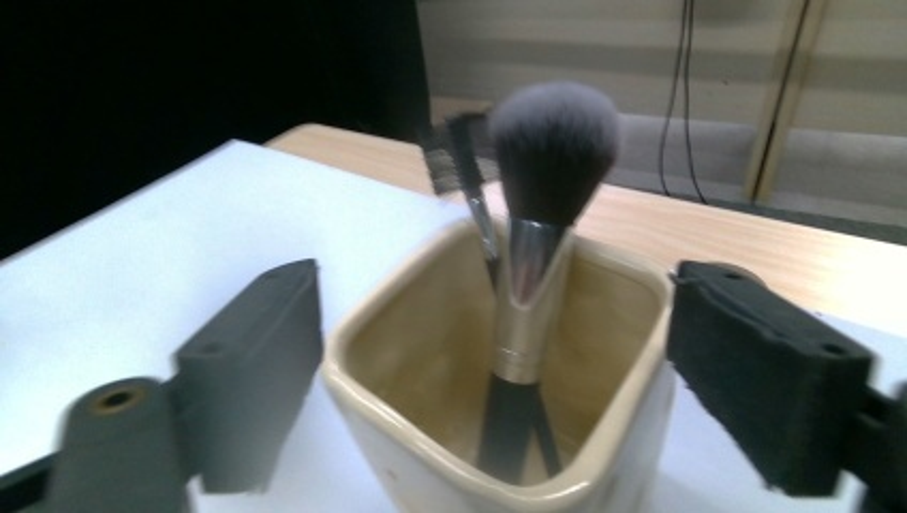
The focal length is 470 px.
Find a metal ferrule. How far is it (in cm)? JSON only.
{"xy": [540, 249], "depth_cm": 12.9}
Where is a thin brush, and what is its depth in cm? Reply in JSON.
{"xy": [460, 167], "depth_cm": 15.4}
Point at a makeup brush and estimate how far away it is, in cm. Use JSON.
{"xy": [552, 122], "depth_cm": 11.8}
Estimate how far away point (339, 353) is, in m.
0.126
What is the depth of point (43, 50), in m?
0.830
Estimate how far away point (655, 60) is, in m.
1.221
